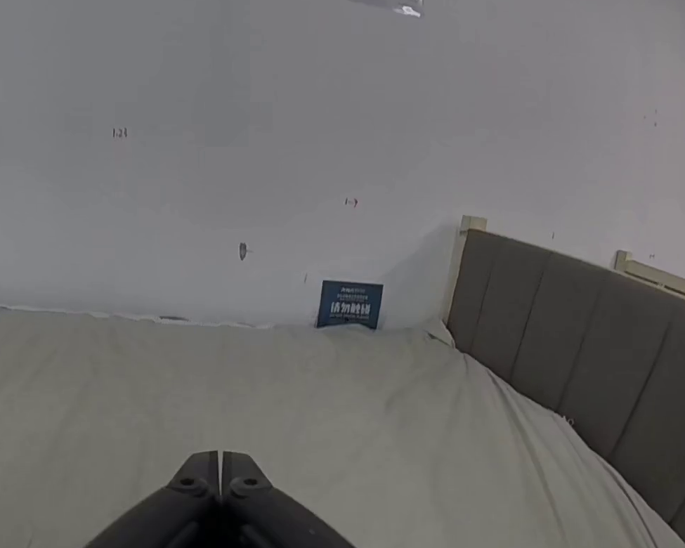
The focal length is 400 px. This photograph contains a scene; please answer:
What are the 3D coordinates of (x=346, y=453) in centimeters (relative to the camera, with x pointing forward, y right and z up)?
(52.9, 1.6, -24.9)

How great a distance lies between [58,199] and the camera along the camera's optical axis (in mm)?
828

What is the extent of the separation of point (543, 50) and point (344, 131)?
0.796 m

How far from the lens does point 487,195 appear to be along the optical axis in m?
1.176

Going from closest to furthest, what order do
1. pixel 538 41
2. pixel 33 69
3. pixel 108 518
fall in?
pixel 108 518 → pixel 33 69 → pixel 538 41

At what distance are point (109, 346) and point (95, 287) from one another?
29.8 centimetres

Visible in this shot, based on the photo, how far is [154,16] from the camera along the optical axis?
79.6 centimetres

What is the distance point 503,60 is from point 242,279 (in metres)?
1.041

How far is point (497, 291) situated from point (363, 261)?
0.374 m

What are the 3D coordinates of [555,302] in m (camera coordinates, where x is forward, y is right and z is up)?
(0.725, 0.420, -0.051)

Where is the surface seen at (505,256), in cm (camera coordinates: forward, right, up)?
(90.4, 38.5, 4.0)

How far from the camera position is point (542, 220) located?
125.9 centimetres

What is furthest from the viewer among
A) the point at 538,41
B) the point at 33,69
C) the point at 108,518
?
the point at 538,41

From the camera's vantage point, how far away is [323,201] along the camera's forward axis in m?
1.038

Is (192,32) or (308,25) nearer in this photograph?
(192,32)

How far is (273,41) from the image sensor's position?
90.4cm

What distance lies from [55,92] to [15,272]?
511mm

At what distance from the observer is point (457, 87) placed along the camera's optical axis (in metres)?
1.074

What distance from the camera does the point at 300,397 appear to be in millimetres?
664

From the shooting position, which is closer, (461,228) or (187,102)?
(187,102)

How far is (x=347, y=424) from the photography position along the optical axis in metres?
0.600

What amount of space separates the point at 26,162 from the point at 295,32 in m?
0.789

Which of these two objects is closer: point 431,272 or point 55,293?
point 55,293
